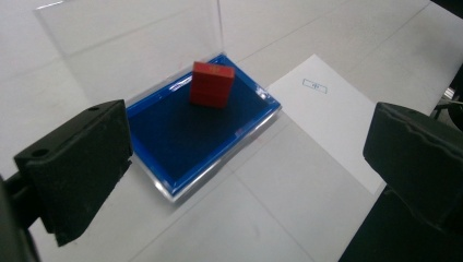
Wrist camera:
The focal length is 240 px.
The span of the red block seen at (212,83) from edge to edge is 3.2cm.
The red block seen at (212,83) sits 19.4cm from the camera.
